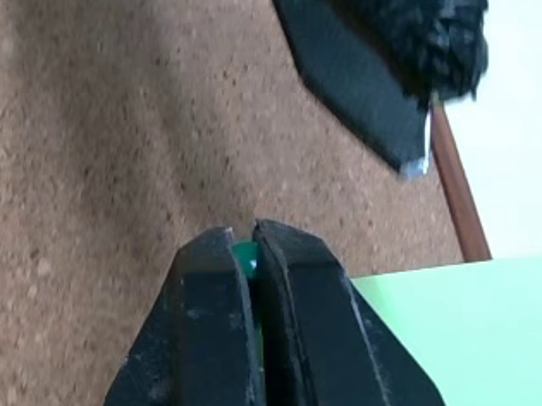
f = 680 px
Given 20 centimetres, is point [269, 270] nearer the camera than that? Reply YES or NO.
YES.
Given 6 centimetres, is point [365, 9] nearer the camera than that? Reply YES or NO.
NO.
Given 10 centimetres, is point [284, 148] nearer the camera than that? Reply YES or NO.
NO.
Given 6 centimetres, is point [202, 239] nearer the camera than that? Reply YES or NO.
NO.
Given 8.3 centimetres, is point [133, 88] nearer the camera than that? Reply YES or NO.
NO.
Given 9 centimetres, is point [121, 11] nearer the camera than that? Reply YES or NO.
NO.
How far is point [486, 246] from where the picture was taken? A rough figure will do. Say it as you would aloud.
Thirty centimetres.
how far is it point [284, 148] to point [486, 246]
A rough figure will do. Say it as you would aloud.
Eleven centimetres.
